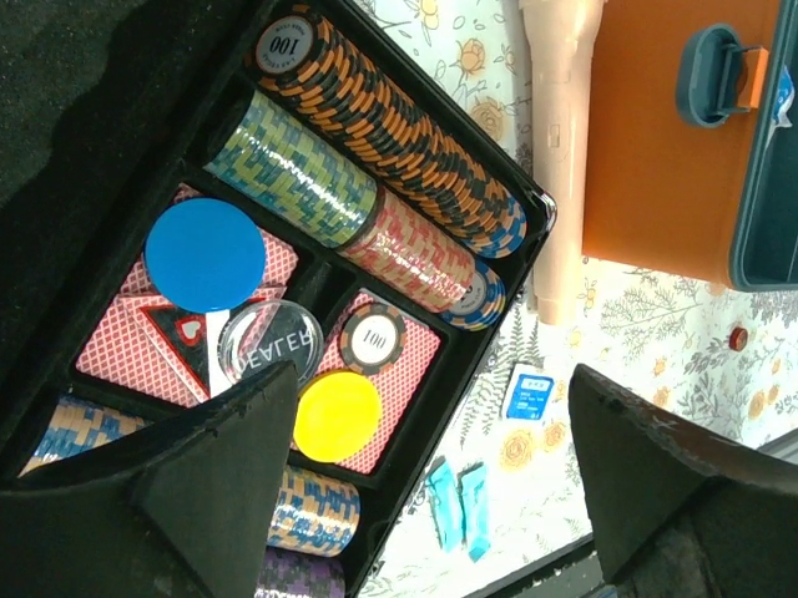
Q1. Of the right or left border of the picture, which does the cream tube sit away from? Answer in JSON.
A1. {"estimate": "left"}

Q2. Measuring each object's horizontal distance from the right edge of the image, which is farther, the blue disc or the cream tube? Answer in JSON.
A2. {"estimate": "the blue disc"}

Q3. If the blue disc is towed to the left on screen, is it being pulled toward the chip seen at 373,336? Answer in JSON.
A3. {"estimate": "no"}

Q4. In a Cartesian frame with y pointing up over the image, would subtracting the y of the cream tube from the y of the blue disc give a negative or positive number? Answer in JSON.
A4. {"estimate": "negative"}

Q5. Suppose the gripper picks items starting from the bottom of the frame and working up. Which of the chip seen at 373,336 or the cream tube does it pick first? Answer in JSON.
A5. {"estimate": "the chip"}

